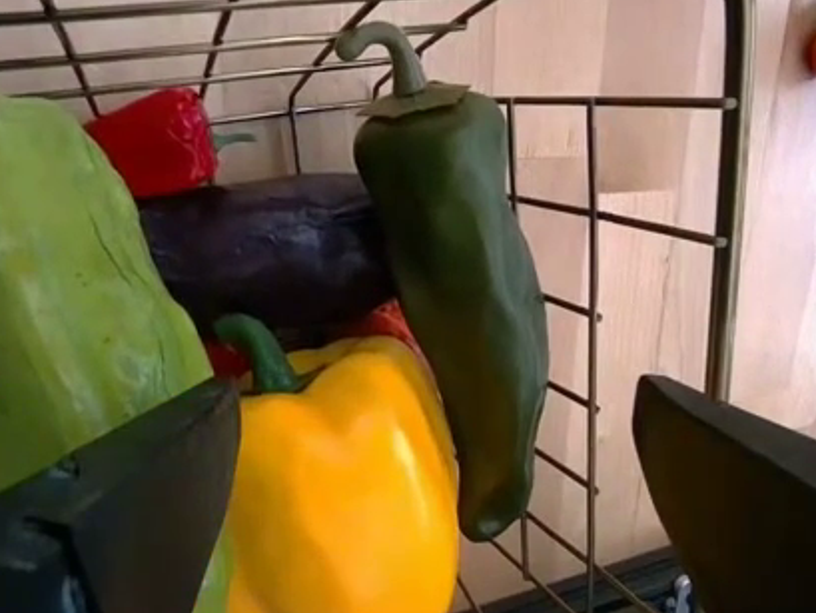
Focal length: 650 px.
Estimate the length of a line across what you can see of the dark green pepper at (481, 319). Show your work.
Actual size ≈ 12.5 cm
Opposite edges: (397, 30), (530, 488)
Apparent size = √((530 - 397)² + (488 - 30)²) = 477 px
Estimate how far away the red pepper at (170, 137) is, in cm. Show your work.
Actual size ≈ 2.7 cm
Opposite edges: (142, 98), (203, 183)
Apparent size = √((203 - 142)² + (183 - 98)²) = 105 px
Depth = focal length × actual size / apparent size = 650 × 2.7 / 105 = 16.7 cm
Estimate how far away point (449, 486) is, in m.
0.167
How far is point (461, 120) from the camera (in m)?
0.144
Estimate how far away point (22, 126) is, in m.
0.129
